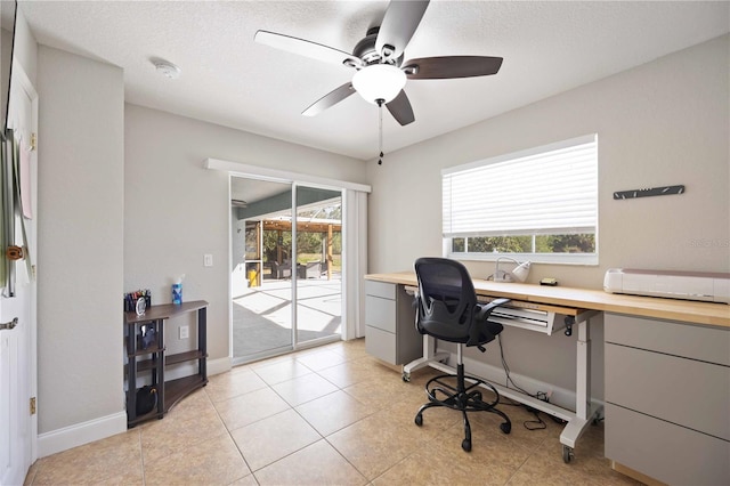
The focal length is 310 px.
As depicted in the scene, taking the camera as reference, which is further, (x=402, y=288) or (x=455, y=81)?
(x=402, y=288)

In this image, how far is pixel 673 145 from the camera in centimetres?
195

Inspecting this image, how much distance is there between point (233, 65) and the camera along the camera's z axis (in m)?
2.10

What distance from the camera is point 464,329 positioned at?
2.00 meters

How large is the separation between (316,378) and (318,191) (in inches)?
88.4

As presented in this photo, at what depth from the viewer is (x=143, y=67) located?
213 cm

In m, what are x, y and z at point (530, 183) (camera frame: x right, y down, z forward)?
(1.45, -0.52, 2.68)

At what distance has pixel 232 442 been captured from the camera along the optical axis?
1973 mm

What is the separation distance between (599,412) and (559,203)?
5.11 feet

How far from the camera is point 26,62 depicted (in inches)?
66.3

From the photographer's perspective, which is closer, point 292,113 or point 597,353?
point 597,353

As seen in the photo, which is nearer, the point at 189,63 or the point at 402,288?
the point at 189,63

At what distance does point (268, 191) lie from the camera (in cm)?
355

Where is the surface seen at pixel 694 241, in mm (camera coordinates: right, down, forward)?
(2018, -10, 1876)

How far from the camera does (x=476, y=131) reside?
304cm

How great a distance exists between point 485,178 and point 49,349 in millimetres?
3546

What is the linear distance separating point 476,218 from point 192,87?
2.73m

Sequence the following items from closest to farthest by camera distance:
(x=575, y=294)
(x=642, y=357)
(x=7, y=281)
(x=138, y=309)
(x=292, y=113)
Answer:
(x=7, y=281), (x=642, y=357), (x=575, y=294), (x=138, y=309), (x=292, y=113)

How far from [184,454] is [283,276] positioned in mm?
2009

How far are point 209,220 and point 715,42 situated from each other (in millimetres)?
3940

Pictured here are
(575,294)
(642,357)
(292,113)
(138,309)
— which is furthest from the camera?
(292,113)

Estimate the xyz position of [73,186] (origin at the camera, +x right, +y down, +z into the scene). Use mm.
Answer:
(-1852, -359, 1943)

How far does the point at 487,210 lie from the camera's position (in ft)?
9.79
